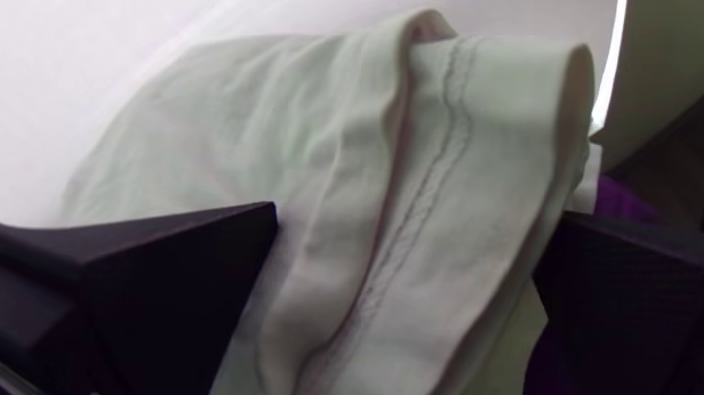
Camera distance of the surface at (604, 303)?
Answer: It's roughly 6.5 cm from the lens.
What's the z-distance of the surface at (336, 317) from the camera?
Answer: Roughly 9.5 cm.
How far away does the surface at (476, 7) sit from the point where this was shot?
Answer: 39.3 cm or so.
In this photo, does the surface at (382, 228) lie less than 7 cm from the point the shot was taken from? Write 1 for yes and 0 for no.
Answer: 0
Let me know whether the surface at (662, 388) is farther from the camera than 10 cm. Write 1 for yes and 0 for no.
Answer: 0
